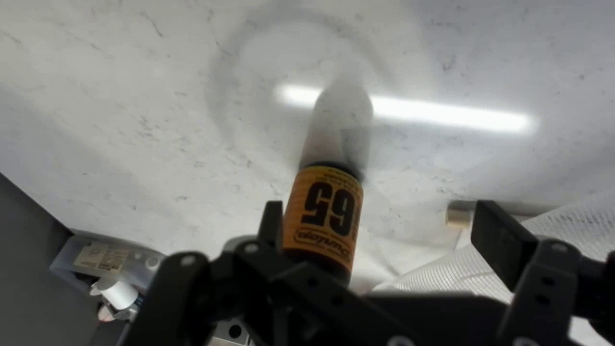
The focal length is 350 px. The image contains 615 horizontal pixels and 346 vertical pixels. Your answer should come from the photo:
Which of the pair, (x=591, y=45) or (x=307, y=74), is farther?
(x=307, y=74)

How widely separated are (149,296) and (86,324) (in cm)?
61.3

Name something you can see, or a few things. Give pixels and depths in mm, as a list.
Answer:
- label (324, 214): 211 mm

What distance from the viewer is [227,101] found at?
21.3 cm

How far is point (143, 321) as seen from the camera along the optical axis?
8.4 centimetres

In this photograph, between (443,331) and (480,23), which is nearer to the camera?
(443,331)

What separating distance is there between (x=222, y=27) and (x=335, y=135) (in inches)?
3.44

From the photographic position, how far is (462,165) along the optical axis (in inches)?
8.38

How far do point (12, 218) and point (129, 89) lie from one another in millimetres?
309

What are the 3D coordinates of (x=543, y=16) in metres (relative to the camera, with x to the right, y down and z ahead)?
(0.091, -0.061, 0.138)

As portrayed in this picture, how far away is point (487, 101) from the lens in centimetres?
17.4

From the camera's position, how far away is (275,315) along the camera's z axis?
0.097m

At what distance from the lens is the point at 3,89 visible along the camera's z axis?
25.0cm

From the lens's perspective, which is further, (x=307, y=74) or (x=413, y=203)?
(x=413, y=203)

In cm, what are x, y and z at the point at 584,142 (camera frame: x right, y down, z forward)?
(14.0, -1.6, 18.0)

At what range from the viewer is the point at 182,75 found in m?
0.203

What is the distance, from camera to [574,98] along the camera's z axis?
162mm

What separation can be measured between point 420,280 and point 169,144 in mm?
245
